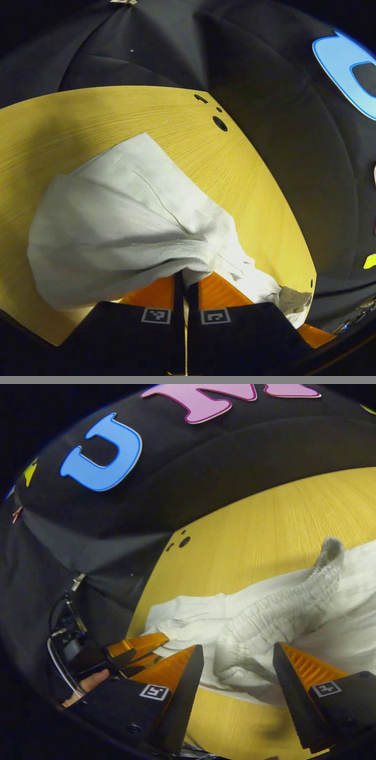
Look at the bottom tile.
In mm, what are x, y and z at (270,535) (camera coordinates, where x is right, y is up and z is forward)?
(190, 100, 352)

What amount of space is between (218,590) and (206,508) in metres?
0.452

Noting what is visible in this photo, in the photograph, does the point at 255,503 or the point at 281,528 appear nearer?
the point at 281,528

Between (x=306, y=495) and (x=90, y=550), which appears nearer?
(x=306, y=495)

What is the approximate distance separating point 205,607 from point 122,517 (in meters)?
0.675

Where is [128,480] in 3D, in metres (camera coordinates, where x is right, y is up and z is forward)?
(-0.262, 0.394, 0.540)

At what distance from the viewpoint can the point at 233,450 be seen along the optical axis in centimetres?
35.4

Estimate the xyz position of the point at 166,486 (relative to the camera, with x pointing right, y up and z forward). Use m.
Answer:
(-0.103, 0.362, 0.561)

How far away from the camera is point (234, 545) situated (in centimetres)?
42.6

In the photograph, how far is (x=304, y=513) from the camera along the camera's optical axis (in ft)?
1.027

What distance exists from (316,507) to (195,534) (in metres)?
0.454

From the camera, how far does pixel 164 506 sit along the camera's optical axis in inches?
26.51

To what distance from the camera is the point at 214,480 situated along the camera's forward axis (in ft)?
1.639

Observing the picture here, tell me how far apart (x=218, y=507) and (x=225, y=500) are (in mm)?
54

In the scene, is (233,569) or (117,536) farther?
(117,536)

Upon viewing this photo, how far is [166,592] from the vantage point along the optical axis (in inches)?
20.63

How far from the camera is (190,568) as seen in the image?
509 millimetres

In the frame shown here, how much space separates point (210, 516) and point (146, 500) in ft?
0.943

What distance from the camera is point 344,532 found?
0.680 feet

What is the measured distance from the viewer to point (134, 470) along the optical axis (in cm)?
48.4

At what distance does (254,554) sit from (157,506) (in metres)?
0.520
